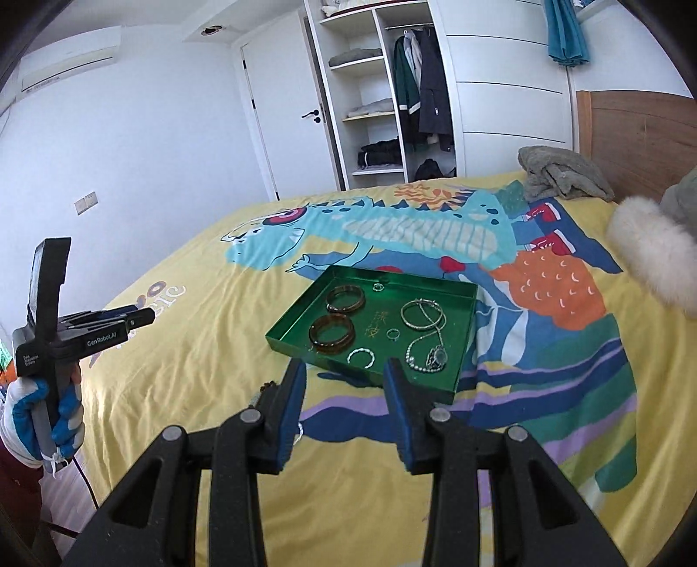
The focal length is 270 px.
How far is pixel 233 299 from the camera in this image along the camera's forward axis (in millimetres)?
586

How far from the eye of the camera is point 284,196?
2.55 meters

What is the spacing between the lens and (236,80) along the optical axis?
1850 mm

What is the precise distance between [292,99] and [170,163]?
110.3 centimetres

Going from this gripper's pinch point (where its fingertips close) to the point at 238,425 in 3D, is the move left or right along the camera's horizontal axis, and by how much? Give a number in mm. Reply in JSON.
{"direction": "left", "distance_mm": 34}

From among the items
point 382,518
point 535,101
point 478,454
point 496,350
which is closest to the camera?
point 478,454

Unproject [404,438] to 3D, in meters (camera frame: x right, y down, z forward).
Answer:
(0.019, 0.046, 0.074)

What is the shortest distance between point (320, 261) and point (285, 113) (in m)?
1.97

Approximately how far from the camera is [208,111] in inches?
67.16

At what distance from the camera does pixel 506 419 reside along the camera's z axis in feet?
0.81

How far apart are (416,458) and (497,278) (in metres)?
0.48

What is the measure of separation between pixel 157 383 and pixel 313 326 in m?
0.33

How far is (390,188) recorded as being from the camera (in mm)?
1094

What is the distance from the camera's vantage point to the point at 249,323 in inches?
19.95

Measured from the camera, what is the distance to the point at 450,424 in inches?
2.85

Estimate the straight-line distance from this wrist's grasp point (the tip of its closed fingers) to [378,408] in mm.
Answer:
221

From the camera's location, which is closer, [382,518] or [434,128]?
[382,518]

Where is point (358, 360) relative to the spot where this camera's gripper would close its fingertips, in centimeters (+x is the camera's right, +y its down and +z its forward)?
(1.9, 6.1, 25.9)

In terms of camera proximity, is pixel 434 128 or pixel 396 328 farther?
pixel 434 128

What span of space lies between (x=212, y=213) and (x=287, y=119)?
1.04 m

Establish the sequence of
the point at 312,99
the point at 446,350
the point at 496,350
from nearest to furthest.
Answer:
the point at 496,350 < the point at 446,350 < the point at 312,99

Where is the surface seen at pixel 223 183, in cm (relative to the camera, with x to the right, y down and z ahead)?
(-107.6, -97.7, 206.5)

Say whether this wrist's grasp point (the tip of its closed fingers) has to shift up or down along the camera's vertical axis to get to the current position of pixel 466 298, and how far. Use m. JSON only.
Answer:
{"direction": "up", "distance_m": 0.027}

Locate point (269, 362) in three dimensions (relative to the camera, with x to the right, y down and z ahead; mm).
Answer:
(-122, 111, 415)

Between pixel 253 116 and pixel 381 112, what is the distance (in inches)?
57.42

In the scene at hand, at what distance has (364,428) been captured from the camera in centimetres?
29.9

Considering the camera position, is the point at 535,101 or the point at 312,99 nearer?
the point at 535,101
